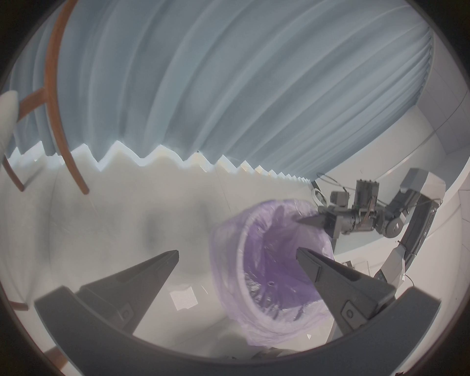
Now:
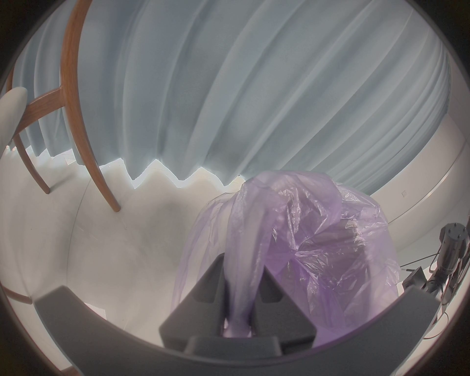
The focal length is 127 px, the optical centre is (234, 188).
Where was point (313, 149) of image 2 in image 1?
[266, 125]
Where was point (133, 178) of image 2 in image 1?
[98, 161]
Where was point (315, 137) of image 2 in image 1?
[266, 115]
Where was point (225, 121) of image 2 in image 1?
[180, 101]
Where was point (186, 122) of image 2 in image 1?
[144, 104]
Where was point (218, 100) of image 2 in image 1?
[171, 83]
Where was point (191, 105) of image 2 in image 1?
[147, 89]
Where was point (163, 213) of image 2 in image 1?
[128, 190]
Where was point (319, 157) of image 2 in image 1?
[271, 132]
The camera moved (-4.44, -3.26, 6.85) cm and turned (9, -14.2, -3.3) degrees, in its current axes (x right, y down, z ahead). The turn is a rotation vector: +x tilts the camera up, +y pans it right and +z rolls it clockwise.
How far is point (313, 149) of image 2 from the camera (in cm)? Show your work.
Match in image 1: (266, 125)
Lens distortion: too large to triangulate
Estimated depth ≈ 53.0 cm
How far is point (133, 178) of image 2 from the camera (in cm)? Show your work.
Match in image 1: (98, 161)
Lens distortion: too large to triangulate
Estimated depth ≈ 38.6 cm
